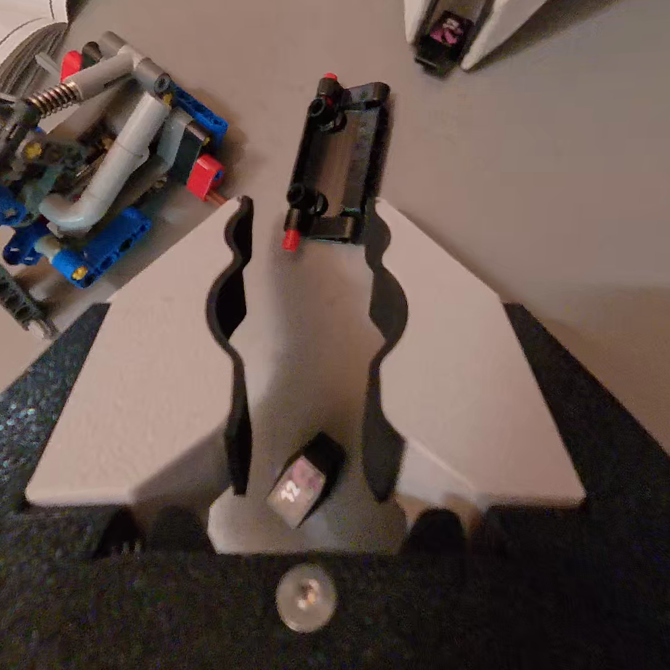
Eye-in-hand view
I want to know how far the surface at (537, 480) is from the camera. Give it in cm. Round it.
7 centimeters.

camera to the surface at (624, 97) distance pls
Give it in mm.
155 millimeters.

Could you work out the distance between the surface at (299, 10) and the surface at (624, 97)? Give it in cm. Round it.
12 centimeters.

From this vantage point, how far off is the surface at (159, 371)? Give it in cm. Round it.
8 centimeters.

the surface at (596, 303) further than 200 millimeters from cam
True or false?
False.

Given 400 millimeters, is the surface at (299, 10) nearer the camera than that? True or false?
True.

